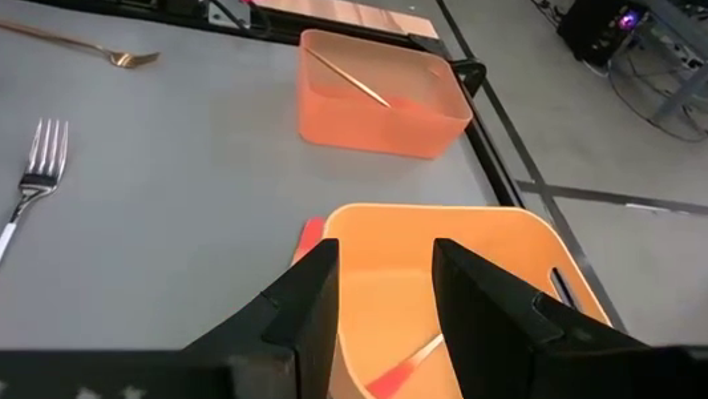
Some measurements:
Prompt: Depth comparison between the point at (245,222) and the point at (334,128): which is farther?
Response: the point at (334,128)

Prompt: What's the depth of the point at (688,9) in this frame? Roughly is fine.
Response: 115 inches

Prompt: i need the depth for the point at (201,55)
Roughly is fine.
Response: 20 inches

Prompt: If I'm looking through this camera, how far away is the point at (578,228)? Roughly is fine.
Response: 73 inches

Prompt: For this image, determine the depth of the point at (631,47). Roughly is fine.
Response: 131 inches

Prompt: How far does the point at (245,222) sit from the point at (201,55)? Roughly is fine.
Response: 10 inches

